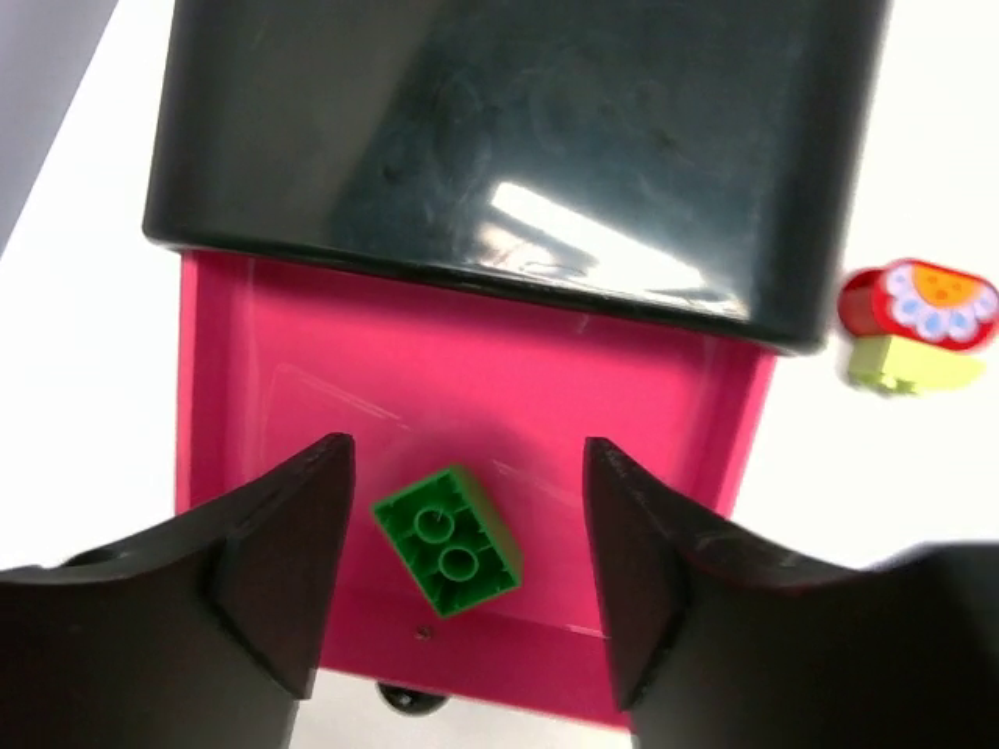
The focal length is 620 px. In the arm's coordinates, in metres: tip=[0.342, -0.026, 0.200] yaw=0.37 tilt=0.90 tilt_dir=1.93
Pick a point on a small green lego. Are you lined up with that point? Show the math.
Small green lego: at (442, 523)
Where the gripper would land if lowered vertically: (472, 430)
Error right in the image ≈ -0.011 m
Error up in the image ≈ -0.033 m
Image right, in the arm's axes = (cos(yaw), sin(yaw)) = (cos(0.37), sin(0.37)) = (0.932, 0.362)
Image up, in the arm's axes = (-sin(yaw), cos(yaw)) = (-0.362, 0.932)
Move = error right × image right + error up × image up = -0.011 × (0.932, 0.362) + (-0.033) × (-0.362, 0.932) = (0.002, -0.035) m
New position = tip + move = (0.342, -0.026) + (0.002, -0.035) = (0.344, -0.061) m
Distance to move = √(0.002² + (-0.035)²) = 0.035 m
Lined up (within 0.02 m)? 0.035 ≥ 0.02, so no
